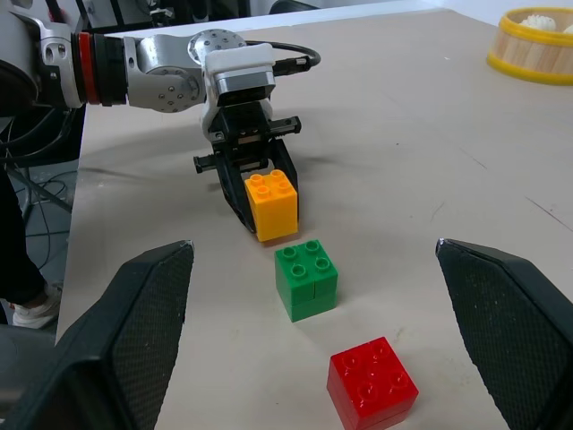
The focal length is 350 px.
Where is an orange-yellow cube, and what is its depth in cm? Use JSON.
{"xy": [271, 193], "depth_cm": 25.4}
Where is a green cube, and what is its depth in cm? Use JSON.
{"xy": [305, 272], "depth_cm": 20.7}
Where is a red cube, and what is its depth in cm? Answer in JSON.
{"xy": [372, 391], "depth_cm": 16.1}
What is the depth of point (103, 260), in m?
0.27
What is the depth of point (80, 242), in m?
0.28
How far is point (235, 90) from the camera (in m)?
0.25
